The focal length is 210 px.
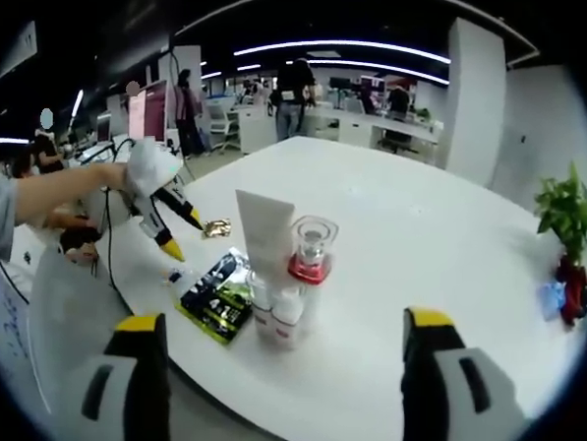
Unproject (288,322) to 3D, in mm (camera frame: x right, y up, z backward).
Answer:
(-4, -100, -187)

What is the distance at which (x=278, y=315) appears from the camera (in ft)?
0.61

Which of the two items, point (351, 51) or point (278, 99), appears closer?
point (278, 99)

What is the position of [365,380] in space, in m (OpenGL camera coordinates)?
(0.091, -0.196, -0.188)

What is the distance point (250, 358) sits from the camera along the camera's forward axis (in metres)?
0.22

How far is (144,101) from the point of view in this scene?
505 millimetres

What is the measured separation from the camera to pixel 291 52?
3718 millimetres

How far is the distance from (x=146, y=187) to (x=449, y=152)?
2696 mm

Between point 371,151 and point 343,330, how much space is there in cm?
94.2

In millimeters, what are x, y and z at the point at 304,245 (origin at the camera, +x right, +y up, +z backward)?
(9, -21, -176)

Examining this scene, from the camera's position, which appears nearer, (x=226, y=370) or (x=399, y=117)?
(x=226, y=370)

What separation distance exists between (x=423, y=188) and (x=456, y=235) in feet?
0.87

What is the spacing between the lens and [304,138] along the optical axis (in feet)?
3.69

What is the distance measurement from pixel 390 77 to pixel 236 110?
362.6 cm

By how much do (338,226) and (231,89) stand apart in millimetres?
5236

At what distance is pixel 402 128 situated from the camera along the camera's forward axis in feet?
6.96

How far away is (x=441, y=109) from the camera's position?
333.9cm

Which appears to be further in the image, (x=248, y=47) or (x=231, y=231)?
(x=248, y=47)

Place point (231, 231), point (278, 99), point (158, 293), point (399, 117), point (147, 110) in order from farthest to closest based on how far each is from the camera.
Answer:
point (399, 117), point (278, 99), point (147, 110), point (231, 231), point (158, 293)

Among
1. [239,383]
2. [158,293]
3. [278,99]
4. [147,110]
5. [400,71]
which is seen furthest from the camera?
[400,71]

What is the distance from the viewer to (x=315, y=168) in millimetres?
729

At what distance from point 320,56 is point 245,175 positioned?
4987 mm

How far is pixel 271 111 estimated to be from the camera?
8.277ft
